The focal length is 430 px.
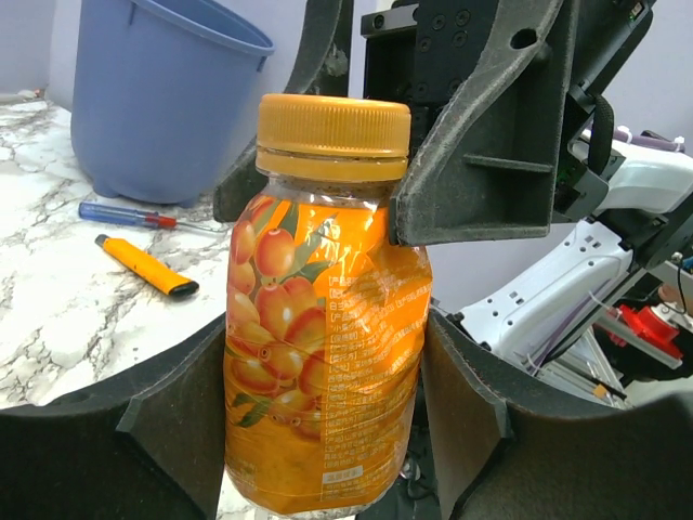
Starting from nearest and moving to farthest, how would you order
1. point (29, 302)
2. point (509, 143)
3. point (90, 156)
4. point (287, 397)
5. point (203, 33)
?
point (287, 397) → point (509, 143) → point (29, 302) → point (203, 33) → point (90, 156)

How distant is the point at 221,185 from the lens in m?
0.139

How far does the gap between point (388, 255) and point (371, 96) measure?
12.8cm

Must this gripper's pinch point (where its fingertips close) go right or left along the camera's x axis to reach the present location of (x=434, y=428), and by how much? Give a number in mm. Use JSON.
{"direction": "right", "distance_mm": 30}

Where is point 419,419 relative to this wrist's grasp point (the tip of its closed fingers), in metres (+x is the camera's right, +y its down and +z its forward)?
(0.092, 0.170, 0.370)

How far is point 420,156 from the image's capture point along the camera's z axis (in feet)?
0.363

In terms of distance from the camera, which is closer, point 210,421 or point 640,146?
point 210,421

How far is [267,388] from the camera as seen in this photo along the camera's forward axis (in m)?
0.105

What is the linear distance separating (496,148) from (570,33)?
0.150 feet

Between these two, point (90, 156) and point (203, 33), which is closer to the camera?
point (203, 33)

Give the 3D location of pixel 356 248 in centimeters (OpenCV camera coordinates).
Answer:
(0.2, -0.4, 9.9)

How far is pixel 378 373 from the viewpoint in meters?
0.108

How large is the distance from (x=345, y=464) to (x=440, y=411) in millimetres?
29

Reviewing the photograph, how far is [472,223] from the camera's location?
0.132 m

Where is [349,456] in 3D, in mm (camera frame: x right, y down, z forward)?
(0, 51, 112)

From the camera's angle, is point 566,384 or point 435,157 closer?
point 435,157

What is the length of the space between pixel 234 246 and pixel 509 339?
0.420m

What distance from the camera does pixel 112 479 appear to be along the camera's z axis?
64 millimetres

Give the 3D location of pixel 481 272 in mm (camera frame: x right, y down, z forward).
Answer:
(243, 13, 786)

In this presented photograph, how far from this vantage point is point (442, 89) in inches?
6.75

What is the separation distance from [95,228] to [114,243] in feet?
0.165

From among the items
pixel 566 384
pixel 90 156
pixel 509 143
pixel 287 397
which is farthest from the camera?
pixel 566 384

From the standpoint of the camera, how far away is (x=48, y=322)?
1.351ft

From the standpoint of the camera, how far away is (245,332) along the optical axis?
0.341 ft

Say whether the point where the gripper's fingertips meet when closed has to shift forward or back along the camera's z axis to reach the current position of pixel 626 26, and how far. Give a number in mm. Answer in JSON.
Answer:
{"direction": "forward", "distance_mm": 59}

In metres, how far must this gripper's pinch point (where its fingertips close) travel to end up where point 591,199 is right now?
0.218

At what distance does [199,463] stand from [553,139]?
0.146 m
